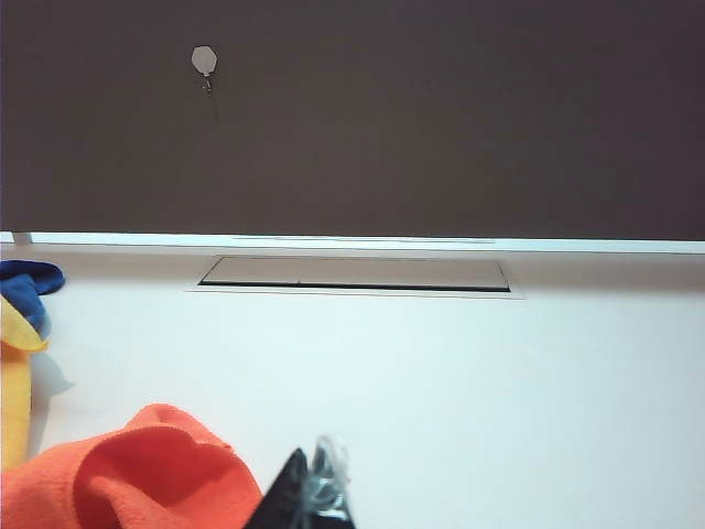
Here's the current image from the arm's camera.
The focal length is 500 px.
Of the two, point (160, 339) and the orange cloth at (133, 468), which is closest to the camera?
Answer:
orange cloth at (133, 468)
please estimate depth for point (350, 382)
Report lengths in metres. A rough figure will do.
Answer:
0.42
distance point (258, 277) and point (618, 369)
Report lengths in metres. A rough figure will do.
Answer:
0.40
